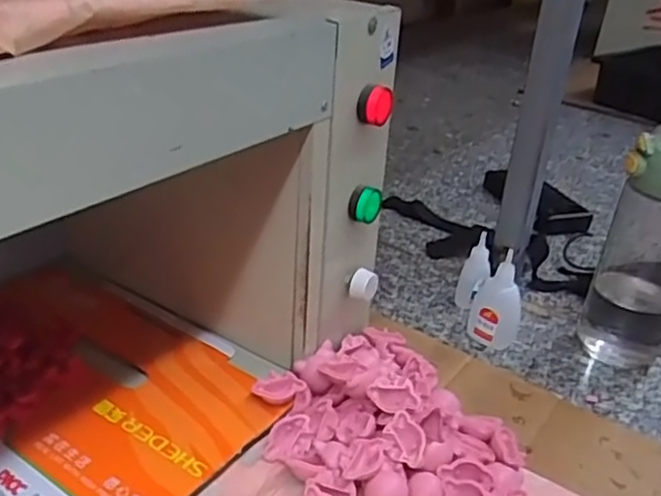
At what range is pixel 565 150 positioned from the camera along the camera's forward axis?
3.386ft

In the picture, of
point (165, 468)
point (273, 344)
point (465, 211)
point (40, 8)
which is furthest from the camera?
point (465, 211)

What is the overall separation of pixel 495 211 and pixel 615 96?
49.3cm

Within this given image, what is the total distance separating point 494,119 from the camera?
3.801 feet

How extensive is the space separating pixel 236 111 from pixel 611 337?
415mm

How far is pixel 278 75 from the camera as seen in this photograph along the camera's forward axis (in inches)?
15.70

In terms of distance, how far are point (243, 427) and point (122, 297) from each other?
194 millimetres

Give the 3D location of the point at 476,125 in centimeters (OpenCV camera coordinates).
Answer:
(23.7, -19.9, 111.1)

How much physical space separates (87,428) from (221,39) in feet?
0.913

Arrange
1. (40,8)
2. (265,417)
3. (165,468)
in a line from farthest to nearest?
(265,417), (165,468), (40,8)

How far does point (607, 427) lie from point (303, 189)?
0.986ft

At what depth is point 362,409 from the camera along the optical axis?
0.499 metres

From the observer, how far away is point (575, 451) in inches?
19.71

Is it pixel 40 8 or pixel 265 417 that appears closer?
pixel 40 8

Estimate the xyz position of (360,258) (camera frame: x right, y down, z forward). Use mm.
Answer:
(24, 8, 552)

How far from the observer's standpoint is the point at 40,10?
301 millimetres

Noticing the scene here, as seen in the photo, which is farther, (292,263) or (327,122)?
(292,263)

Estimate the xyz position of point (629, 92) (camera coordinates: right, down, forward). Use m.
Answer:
(0.524, -0.272, 1.199)

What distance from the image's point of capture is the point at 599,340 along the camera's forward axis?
62.7 centimetres

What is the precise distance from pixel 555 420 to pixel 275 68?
34.2 centimetres

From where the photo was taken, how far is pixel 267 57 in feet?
1.267

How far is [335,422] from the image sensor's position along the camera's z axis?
0.489m

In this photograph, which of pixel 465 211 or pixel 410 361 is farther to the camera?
pixel 465 211
